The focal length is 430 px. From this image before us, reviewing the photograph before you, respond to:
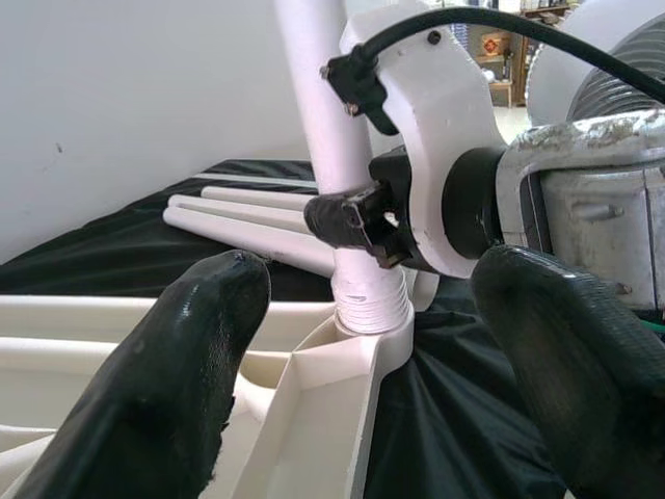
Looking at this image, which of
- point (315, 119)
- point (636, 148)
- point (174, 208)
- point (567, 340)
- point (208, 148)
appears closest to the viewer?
point (567, 340)

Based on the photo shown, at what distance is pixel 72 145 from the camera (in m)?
0.609

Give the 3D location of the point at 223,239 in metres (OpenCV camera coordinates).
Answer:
(-0.125, -0.012, 0.467)

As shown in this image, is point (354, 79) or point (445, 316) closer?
point (354, 79)

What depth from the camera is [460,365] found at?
27.3cm

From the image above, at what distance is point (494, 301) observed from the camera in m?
0.092

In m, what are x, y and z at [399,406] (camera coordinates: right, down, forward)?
(0.037, 0.093, 0.248)

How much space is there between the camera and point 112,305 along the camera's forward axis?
0.323 metres

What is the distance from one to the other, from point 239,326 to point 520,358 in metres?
0.055

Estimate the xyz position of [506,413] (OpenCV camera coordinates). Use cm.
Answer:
(9.6, 9.2, 23.7)

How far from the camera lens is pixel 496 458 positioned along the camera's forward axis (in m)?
0.214

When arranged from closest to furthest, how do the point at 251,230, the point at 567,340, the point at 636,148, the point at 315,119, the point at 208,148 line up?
the point at 567,340
the point at 636,148
the point at 315,119
the point at 251,230
the point at 208,148

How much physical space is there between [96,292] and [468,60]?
0.406m

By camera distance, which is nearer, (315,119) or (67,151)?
(315,119)

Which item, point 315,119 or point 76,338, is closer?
point 315,119

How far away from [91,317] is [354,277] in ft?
0.713

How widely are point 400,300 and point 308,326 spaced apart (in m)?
0.075

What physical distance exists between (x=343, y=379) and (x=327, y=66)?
0.560ft

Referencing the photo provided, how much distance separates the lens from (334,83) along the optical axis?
0.174 m

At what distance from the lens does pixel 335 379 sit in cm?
24.9

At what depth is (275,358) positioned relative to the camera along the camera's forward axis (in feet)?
0.822

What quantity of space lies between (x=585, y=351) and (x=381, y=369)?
0.689 feet

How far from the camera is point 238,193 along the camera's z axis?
572mm
